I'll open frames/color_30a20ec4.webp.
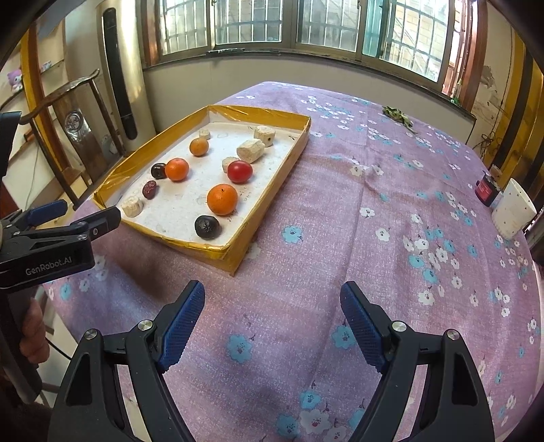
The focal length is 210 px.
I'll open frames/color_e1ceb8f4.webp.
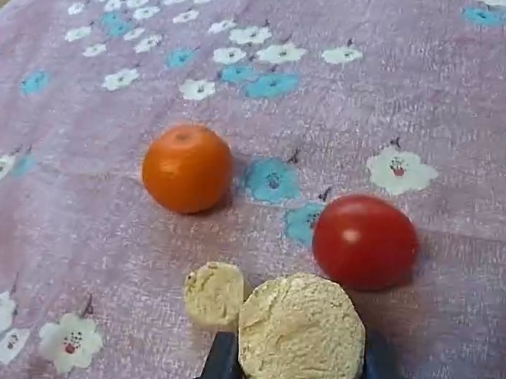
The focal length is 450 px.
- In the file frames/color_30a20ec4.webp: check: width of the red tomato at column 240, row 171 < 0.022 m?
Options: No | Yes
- No
